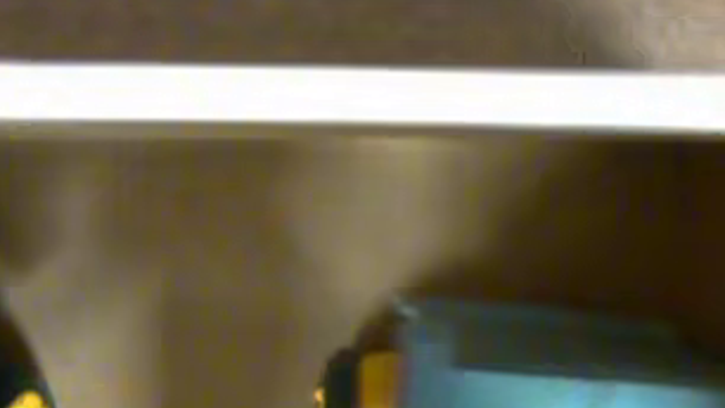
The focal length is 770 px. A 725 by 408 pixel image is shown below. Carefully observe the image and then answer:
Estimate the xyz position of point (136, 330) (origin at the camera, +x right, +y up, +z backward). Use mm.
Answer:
(-40, -23, -143)

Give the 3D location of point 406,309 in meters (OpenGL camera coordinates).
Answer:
(0.008, -0.020, -0.143)

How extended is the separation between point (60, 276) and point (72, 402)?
2.3cm

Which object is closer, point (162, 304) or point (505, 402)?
point (505, 402)

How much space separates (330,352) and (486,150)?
47 millimetres

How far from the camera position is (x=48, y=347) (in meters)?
0.143

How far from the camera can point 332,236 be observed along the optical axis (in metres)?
0.142

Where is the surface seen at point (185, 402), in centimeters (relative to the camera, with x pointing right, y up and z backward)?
(-3.2, -3.6, -14.4)

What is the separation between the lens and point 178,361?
0.143 meters

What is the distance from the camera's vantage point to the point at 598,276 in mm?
142

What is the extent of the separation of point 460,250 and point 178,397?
58 mm

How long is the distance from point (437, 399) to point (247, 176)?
7.6 cm

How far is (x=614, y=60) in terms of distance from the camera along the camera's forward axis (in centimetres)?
14.3

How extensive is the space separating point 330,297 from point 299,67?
0.042 metres

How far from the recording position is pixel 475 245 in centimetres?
14.2

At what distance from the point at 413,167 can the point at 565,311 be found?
0.039 metres

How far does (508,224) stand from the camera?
0.142 meters

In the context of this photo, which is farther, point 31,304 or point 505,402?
point 31,304

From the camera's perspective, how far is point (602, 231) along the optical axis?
0.142 m

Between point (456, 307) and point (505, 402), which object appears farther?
point (456, 307)

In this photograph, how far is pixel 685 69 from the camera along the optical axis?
143mm
